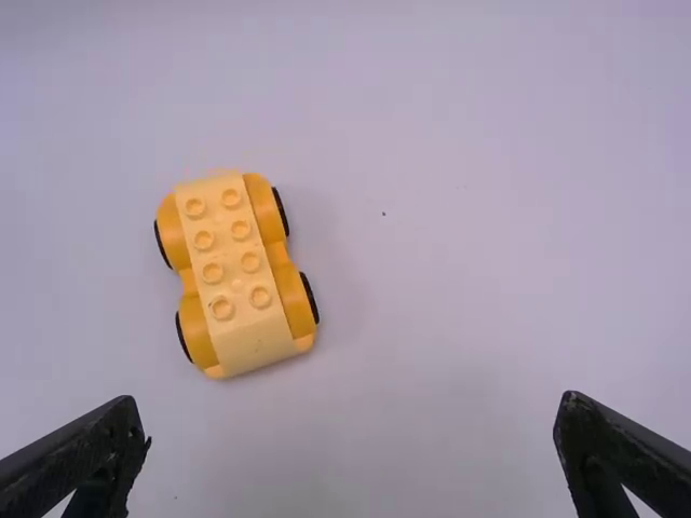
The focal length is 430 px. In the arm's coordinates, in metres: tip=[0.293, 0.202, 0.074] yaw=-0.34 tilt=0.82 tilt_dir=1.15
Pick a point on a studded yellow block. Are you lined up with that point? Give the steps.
Studded yellow block: at (248, 315)
Where the gripper would land if lowered straight down: (330, 421)
Error right in the image ≈ -0.036 m
Error up in the image ≈ 0.041 m
Image right, in the arm's axes = (cos(yaw), sin(yaw)) = (cos(-0.34), sin(-0.34)) = (0.943, -0.333)
Image up, in the arm's axes = (-sin(yaw), cos(yaw)) = (0.333, 0.943)
Move = error right × image right + error up × image up = -0.036 × (0.943, -0.333) + 0.041 × (0.333, 0.943) = (-0.020, 0.051) m
Goal = tip + move = (0.293, 0.202) + (-0.020, 0.051) = (0.273, 0.253) m
Length of the move = √((-0.020)² + 0.051²) = 0.055 m
Lined up (within 0.02 m)? 0.055 ≥ 0.02, so no
